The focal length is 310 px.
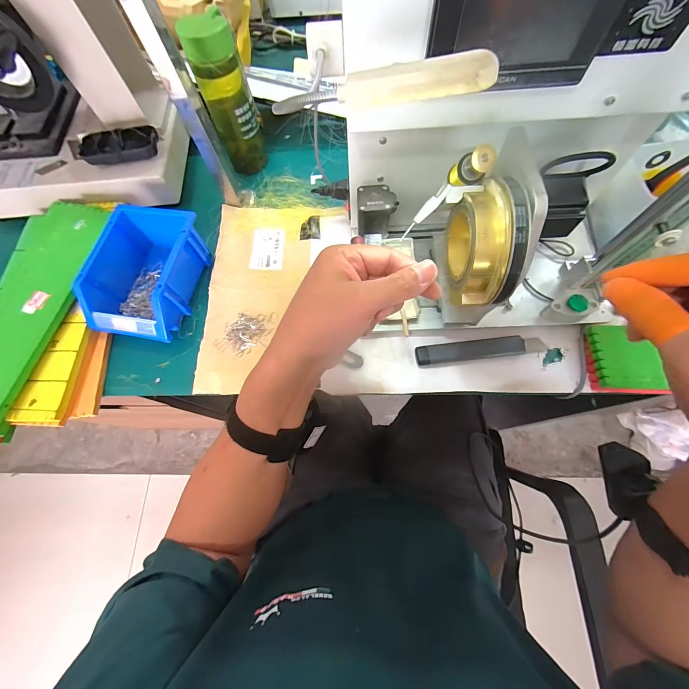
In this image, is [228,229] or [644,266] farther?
[228,229]

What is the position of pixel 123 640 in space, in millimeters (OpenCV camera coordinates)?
(-151, 202, 210)

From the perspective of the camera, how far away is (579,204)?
0.364m

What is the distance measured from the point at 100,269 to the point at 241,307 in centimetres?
19.7

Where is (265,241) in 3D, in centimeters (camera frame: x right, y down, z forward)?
(-13.1, -17.0, 51.1)

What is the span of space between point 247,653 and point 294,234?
492 mm

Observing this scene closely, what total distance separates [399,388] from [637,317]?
255 millimetres

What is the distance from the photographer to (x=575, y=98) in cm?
28.0

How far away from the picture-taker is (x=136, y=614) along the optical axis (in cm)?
22.7

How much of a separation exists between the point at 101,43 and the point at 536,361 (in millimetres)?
729

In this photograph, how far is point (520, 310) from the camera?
16.52 inches

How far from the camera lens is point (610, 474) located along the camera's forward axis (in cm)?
28.0

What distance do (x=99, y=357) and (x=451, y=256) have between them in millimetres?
498

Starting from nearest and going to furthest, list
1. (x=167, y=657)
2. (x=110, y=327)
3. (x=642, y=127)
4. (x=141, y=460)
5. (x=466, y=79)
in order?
(x=466, y=79)
(x=167, y=657)
(x=642, y=127)
(x=110, y=327)
(x=141, y=460)

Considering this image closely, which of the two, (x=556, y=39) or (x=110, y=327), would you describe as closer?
(x=556, y=39)

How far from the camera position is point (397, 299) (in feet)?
0.780

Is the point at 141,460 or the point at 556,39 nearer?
the point at 556,39

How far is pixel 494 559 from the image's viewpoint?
484 millimetres

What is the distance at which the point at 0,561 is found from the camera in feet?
3.658

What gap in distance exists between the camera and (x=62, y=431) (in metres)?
1.197

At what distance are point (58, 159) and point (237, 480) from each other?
0.615 m

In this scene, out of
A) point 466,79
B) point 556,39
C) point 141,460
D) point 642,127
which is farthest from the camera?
point 141,460

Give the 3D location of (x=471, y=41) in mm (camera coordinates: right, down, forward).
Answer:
(98, -233, 238)
